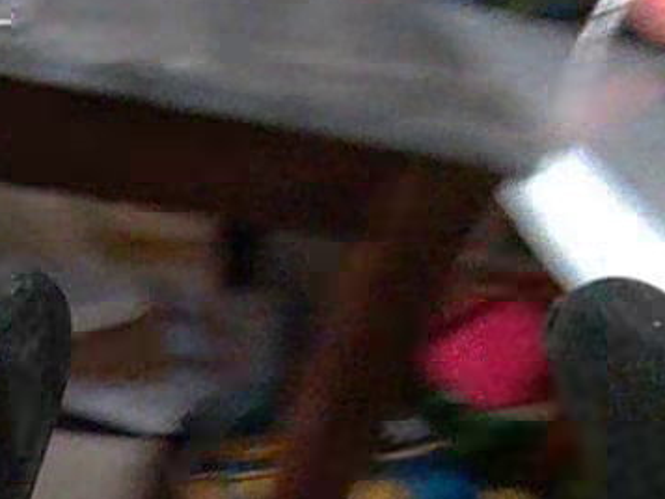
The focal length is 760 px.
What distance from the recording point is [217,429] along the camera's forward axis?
36.07 inches

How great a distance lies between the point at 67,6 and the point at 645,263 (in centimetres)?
31.7

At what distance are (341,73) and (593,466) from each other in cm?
35.1

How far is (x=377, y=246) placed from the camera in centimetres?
44.8

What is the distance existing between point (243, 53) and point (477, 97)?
0.453 ft

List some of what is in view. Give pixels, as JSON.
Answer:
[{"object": "table leg", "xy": [336, 419]}]

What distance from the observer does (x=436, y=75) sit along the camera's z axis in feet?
1.515

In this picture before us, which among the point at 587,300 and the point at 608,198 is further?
the point at 608,198

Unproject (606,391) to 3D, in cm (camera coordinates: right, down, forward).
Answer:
(3.1, 1.6, 8.9)

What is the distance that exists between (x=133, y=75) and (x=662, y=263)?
10.30 inches

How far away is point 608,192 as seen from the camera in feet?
1.321

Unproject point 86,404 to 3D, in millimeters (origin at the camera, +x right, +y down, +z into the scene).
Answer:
(-272, 172, 807)

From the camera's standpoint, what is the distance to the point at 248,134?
15.46 inches

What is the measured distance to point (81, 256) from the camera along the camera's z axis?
0.858 m

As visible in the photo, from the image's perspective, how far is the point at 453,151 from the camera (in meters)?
0.418

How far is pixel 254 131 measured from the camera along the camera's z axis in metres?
0.393
